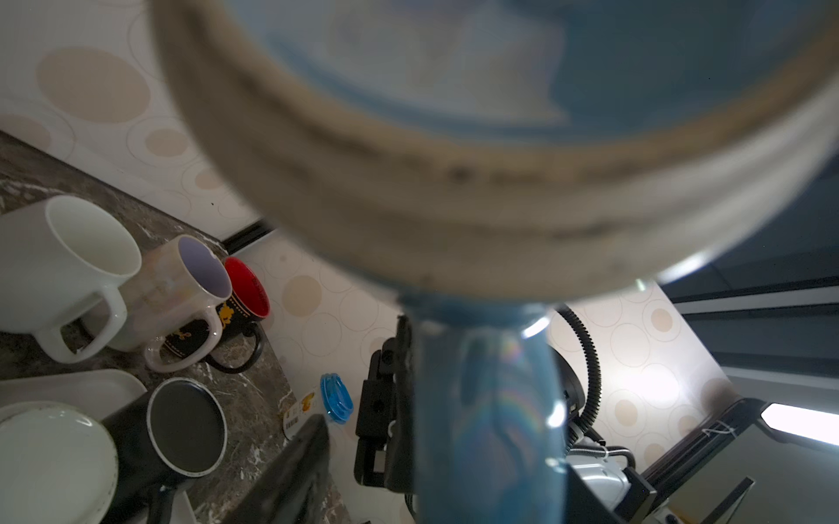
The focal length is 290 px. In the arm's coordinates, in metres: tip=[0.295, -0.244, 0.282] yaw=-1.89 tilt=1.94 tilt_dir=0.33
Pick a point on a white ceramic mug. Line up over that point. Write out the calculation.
White ceramic mug: at (176, 291)
Where the gripper would land: (328, 498)
Gap right in the image ≈ -0.207 m
Gap up in the image ≈ 0.212 m
Image right, in the arm's axes = (cos(yaw), sin(yaw)) = (cos(-1.89), sin(-1.89)) = (-0.314, -0.949)
Image up, in the arm's axes = (-sin(yaw), cos(yaw)) = (0.949, -0.314)
Move = gap right × image right + gap up × image up = -0.207 × (-0.314, -0.949) + 0.212 × (0.949, -0.314) = (0.266, 0.130) m
New position = tip + move = (0.295, -0.244) + (0.266, 0.130) = (0.561, -0.114) m
Distance to move = √(0.266² + 0.130²) = 0.296 m
Lined up before the move (within 0.02 m)? 0.296 ≥ 0.02, so no
